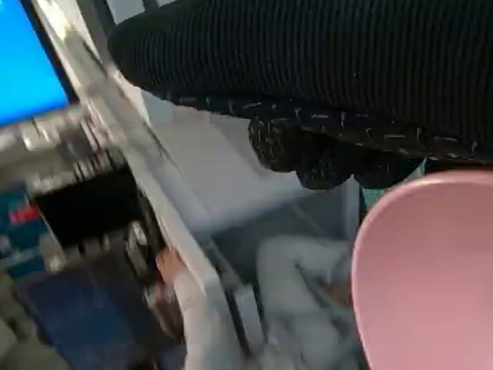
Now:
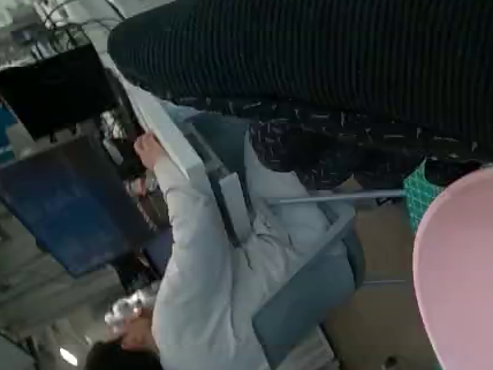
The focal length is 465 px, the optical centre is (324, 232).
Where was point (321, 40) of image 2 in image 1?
on the gripper
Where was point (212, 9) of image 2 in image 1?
on the gripper
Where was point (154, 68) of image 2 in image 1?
on the gripper
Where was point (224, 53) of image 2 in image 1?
on the gripper
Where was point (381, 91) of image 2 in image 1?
on the gripper
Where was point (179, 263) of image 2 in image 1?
out of view
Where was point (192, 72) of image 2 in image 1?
on the gripper
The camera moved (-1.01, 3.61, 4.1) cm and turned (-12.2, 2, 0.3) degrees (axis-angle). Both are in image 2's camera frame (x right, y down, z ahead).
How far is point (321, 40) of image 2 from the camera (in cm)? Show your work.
Same point in image 1: it moves with the camera, so can't triangulate
Estimated depth ~ 6.5 cm
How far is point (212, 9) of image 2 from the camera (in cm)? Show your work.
Same point in image 1: it moves with the camera, so can't triangulate
Estimated depth ~ 7.3 cm
